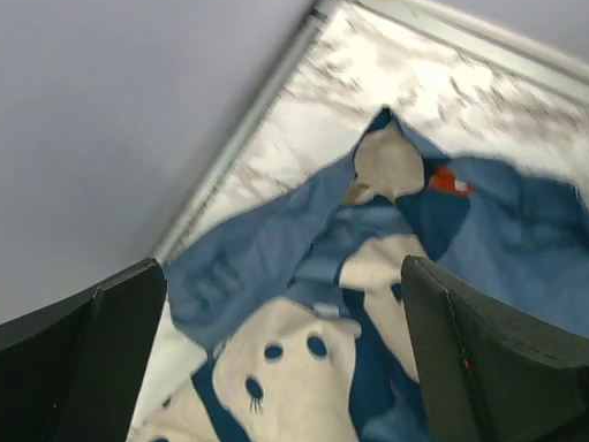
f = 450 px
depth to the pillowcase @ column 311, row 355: 32.4cm
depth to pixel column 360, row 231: 36.3cm
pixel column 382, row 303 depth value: 34.0cm
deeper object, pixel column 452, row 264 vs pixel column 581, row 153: pixel column 581, row 153
